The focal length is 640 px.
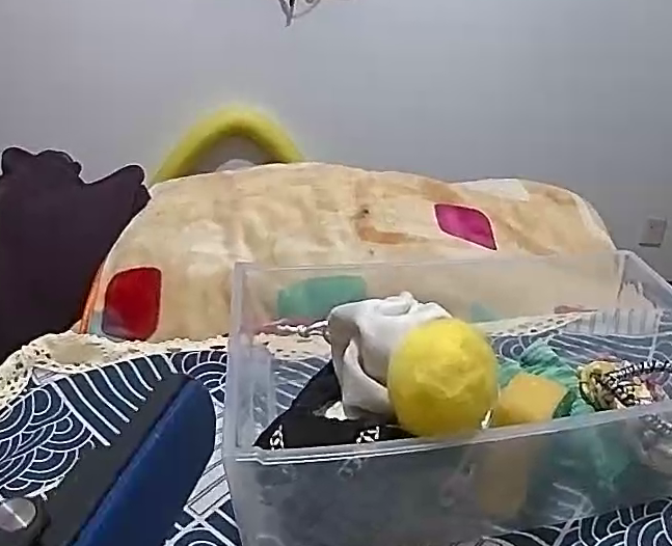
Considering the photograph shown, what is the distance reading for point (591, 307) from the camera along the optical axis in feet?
1.370

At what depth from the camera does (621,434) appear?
0.822 ft

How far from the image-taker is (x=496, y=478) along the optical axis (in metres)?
0.253

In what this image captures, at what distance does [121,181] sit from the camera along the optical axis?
2.963 ft

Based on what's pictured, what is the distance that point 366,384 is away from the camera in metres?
0.265

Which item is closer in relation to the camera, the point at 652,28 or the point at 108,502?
the point at 108,502

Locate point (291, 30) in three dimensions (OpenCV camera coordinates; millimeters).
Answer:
(-127, -591, 1504)

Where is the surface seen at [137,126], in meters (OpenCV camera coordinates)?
(-0.525, -0.360, 1.571)

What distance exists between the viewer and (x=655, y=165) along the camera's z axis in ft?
5.772

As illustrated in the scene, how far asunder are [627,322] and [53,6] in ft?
5.057

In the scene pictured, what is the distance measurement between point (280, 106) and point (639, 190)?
1.105 metres

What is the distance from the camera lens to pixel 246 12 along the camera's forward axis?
4.837ft

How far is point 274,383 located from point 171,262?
0.375 m

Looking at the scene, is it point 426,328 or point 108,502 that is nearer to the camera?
point 108,502

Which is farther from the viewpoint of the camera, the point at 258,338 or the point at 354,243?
the point at 354,243

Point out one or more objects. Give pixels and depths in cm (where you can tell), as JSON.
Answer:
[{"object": "yellow sponge", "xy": [523, 402], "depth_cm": 26.7}, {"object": "white cloth", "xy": [369, 332], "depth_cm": 26.2}, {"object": "clear plastic bin", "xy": [315, 514]}, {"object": "beige patterned blanket", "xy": [363, 224], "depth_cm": 82.1}, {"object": "yellow ball", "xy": [444, 375], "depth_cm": 23.2}]

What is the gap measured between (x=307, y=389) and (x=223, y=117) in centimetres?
137.0

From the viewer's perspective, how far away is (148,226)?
0.779 meters
